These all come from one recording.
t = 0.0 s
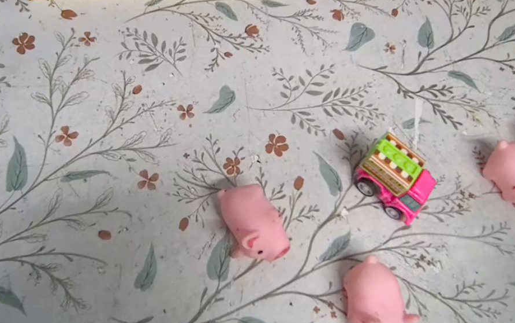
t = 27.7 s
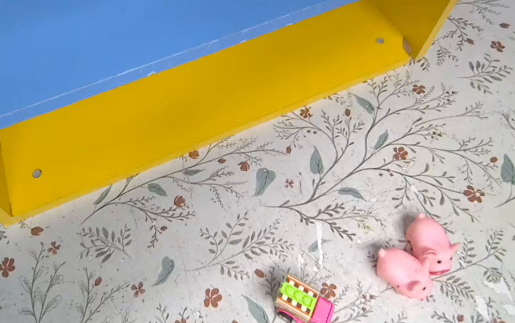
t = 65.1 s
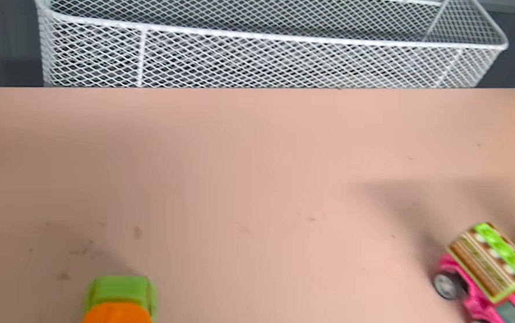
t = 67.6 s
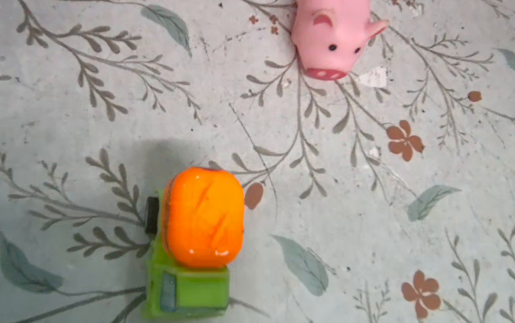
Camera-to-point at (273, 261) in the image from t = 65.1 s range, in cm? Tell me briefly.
Approximately 21 centimeters.
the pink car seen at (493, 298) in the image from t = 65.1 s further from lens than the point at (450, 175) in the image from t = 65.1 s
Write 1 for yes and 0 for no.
0
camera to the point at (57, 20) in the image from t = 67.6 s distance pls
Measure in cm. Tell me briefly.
Roughly 14 centimeters.
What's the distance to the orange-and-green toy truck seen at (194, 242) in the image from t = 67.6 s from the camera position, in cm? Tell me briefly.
Somewhere near 12 centimeters.
